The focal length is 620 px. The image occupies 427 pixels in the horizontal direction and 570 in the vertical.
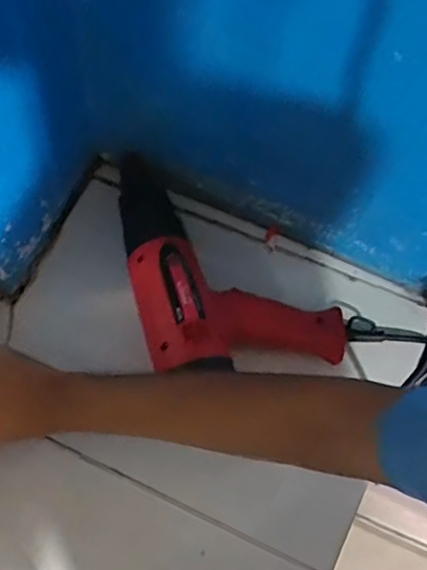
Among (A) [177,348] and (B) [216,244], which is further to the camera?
(B) [216,244]

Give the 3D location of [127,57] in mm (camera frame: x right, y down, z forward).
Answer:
(-78, -191, 585)

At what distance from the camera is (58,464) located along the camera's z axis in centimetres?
53.6

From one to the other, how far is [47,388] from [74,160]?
27.6 cm

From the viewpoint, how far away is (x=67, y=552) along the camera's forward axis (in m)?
0.511

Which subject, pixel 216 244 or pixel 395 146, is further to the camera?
pixel 216 244

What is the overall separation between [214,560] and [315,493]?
0.110 m

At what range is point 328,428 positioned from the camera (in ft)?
1.345

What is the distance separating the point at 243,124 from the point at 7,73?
206 millimetres

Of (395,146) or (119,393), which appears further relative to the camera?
(395,146)

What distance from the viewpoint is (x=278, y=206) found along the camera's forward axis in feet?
2.174

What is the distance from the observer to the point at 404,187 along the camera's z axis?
0.576 m

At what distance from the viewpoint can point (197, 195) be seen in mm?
701

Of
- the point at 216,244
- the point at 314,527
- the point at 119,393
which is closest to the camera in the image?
the point at 119,393

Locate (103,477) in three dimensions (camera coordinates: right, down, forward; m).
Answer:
(-0.101, 0.178, 0.540)

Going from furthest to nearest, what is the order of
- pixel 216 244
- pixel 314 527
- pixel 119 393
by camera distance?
1. pixel 216 244
2. pixel 314 527
3. pixel 119 393

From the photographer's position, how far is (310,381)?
44.8 centimetres

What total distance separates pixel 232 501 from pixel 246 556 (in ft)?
0.172

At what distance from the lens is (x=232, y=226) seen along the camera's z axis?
689 mm

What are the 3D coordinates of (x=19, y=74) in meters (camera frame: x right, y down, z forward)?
(-0.158, -0.163, 0.524)

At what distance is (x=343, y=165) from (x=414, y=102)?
0.087 meters

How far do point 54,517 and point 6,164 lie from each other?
1.022ft

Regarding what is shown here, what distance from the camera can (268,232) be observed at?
26.99 inches
